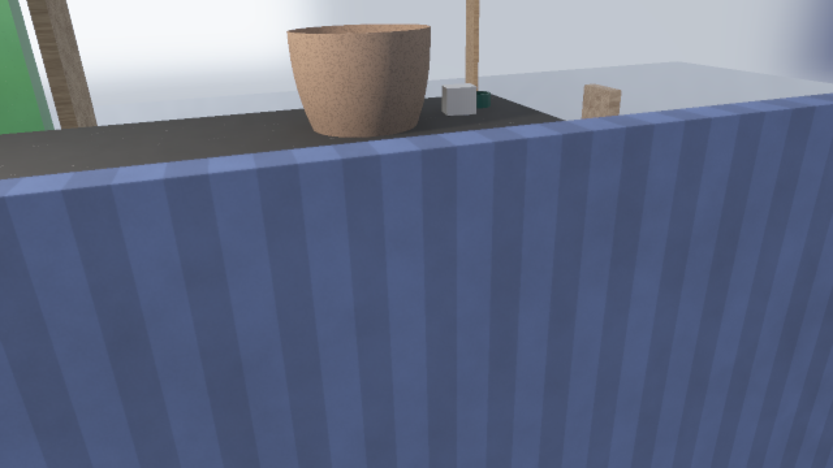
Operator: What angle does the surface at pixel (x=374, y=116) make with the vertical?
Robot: 16°.
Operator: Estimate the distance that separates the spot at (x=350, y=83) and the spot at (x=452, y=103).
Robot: 25.5 cm.
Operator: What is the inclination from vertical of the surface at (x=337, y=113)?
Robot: 15°.
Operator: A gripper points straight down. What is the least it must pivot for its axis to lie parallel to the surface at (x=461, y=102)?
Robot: 0°.
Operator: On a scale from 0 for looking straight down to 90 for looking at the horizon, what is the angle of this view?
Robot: 67°.
